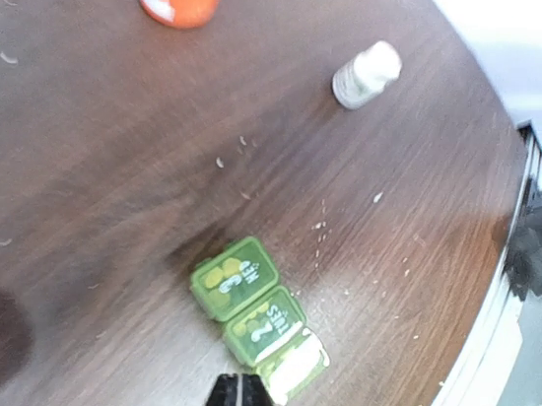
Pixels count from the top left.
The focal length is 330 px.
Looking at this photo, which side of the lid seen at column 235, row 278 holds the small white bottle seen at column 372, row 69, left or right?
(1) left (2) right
2
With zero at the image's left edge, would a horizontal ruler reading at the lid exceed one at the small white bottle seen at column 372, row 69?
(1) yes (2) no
2
